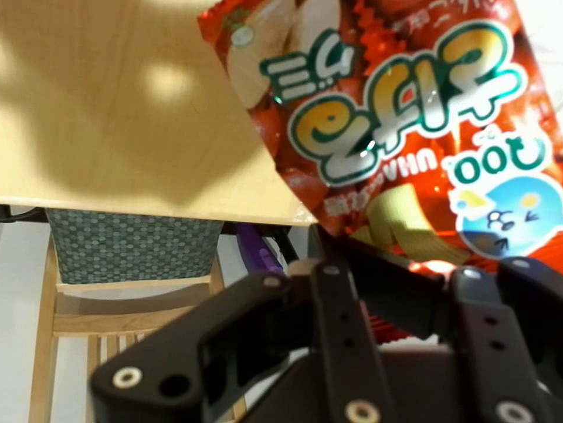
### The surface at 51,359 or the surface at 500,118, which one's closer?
the surface at 500,118

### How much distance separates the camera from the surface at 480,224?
approximately 0.134 m

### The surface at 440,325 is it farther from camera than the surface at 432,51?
no

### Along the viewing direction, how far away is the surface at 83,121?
approximately 0.472 m

